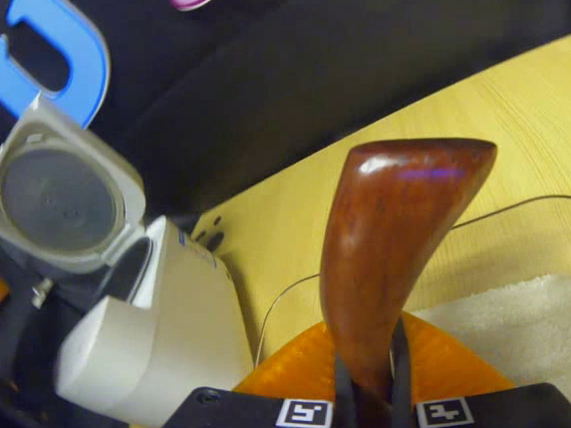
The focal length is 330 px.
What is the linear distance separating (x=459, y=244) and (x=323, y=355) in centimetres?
23.0

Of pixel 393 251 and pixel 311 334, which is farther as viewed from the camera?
pixel 311 334

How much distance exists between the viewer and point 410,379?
0.280 feet

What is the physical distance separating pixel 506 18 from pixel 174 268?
0.587 meters

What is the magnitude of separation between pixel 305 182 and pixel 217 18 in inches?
13.31

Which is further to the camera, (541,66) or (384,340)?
(541,66)

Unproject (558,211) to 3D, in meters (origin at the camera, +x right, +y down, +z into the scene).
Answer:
(0.241, 0.005, 0.211)

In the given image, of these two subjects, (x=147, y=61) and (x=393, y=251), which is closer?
(x=393, y=251)

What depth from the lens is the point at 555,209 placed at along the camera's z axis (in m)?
0.214

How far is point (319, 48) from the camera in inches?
15.23

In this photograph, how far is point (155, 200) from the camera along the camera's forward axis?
0.684 m

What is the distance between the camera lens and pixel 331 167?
528 mm

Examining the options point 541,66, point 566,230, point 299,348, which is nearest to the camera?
point 299,348

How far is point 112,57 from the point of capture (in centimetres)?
36.7

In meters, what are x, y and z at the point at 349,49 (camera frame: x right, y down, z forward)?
(0.079, -0.261, 0.386)

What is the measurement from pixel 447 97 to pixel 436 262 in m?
0.327

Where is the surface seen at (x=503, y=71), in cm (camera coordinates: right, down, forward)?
(34.1, -26.0, 37.6)

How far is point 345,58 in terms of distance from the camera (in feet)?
1.317

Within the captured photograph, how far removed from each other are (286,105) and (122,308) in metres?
0.402

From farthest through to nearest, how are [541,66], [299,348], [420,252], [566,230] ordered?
1. [541,66]
2. [566,230]
3. [299,348]
4. [420,252]

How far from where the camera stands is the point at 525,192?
0.250m

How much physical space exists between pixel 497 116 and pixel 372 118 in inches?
8.74

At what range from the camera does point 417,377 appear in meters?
0.086
